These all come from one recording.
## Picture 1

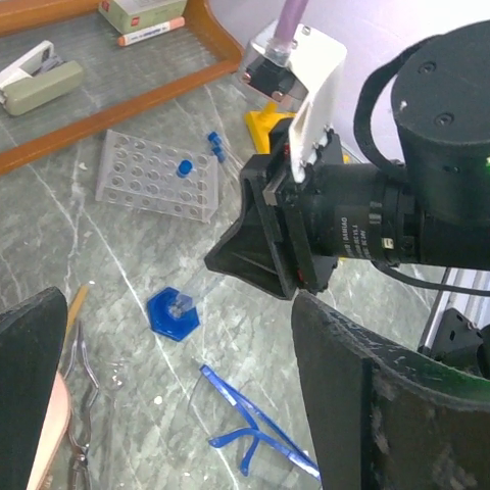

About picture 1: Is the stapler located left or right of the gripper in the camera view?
Left.
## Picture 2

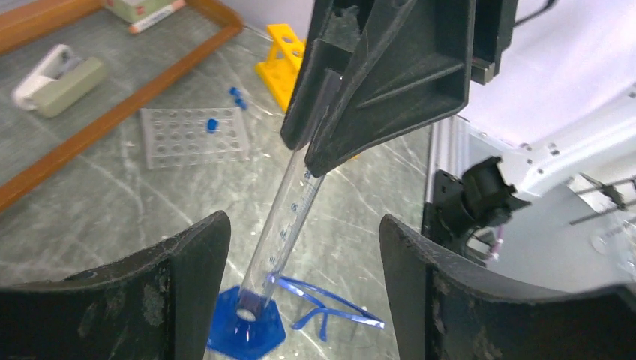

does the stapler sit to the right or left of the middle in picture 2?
Left.
